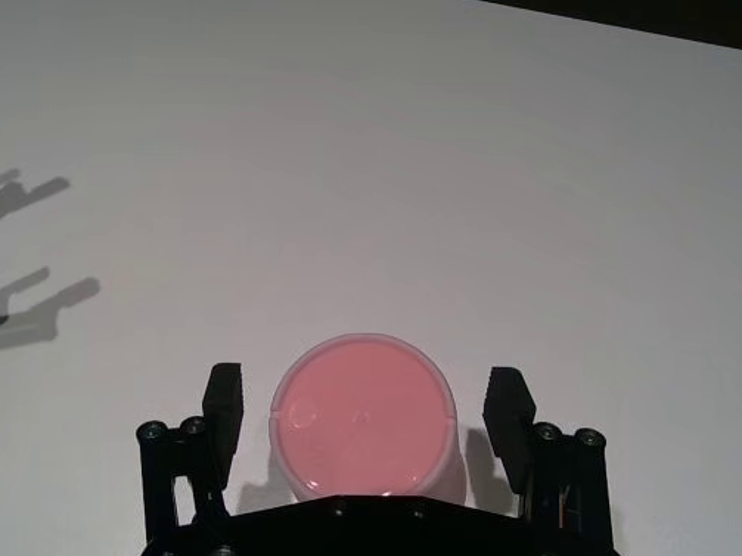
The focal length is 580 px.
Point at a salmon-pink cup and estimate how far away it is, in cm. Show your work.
Position in the image: (363, 415)
Edge pixels: (270, 414), (456, 419)
Apparent size = sqrt((456 - 270)**2 + (419 - 414)**2) = 186 px
Physical size ~ 5.2 cm
Depth = focal length * physical size / apparent size = 580 * 5.2 / 186 = 16.2 cm
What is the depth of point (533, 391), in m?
0.245
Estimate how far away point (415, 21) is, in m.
0.361
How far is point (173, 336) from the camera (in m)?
0.280
